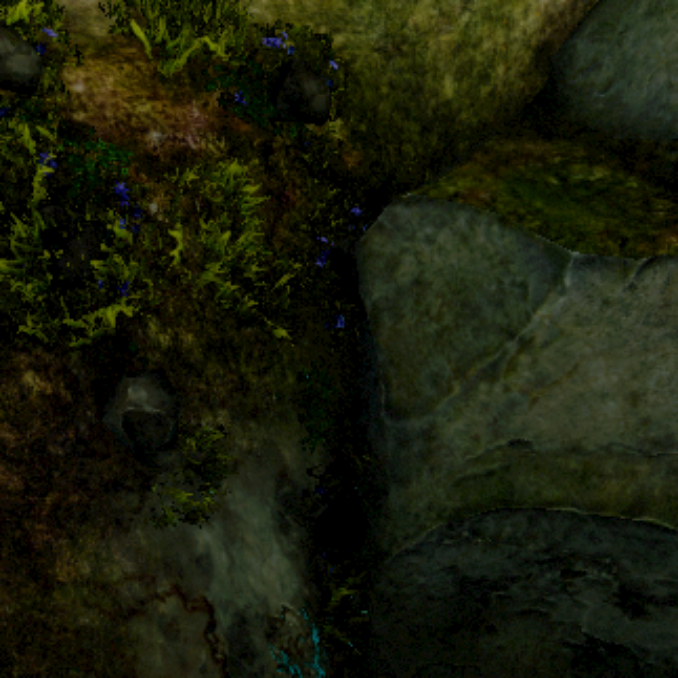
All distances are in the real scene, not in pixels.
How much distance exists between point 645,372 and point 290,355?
3.00 meters

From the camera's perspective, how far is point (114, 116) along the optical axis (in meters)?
5.74

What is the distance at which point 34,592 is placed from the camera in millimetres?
4836

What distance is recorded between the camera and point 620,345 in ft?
19.8

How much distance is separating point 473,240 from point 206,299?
2404 mm

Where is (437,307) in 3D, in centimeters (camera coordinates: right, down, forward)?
(85, -24, 659)

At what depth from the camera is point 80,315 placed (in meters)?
5.17

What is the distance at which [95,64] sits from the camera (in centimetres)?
590

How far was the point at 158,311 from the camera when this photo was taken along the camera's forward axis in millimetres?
5486

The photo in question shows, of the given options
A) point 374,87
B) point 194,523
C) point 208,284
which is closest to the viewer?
point 194,523

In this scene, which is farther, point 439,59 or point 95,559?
point 439,59

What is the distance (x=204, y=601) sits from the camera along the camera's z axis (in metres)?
5.71

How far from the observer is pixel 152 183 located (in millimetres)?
5755

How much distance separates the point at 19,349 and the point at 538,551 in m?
5.52

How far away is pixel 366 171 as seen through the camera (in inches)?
293

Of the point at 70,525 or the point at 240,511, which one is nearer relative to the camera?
the point at 70,525

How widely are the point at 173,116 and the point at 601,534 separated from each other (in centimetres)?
563

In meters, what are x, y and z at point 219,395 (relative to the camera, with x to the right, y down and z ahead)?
(-1.08, 0.51, 5.84)

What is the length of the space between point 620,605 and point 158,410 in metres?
5.52

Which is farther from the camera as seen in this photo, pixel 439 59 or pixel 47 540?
pixel 439 59

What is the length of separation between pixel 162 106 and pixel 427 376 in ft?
11.3

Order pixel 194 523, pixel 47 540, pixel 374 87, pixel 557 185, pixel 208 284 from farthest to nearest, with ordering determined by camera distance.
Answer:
pixel 374 87, pixel 557 185, pixel 208 284, pixel 194 523, pixel 47 540

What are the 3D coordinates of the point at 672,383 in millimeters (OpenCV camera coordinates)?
(2665, 423, 6078)
